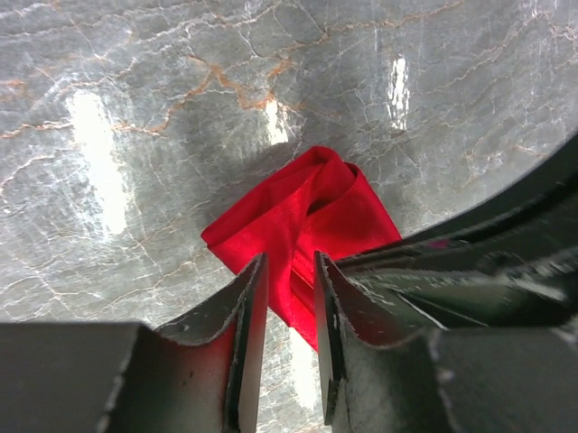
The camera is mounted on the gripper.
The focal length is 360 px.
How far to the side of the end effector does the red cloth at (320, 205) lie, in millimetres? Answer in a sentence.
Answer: Seen from the wrist camera, the red cloth is offset from the fingertips by 14 mm right.
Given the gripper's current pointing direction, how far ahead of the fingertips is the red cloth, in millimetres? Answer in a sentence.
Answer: The along-axis distance from the fingertips to the red cloth works out to 34 mm.
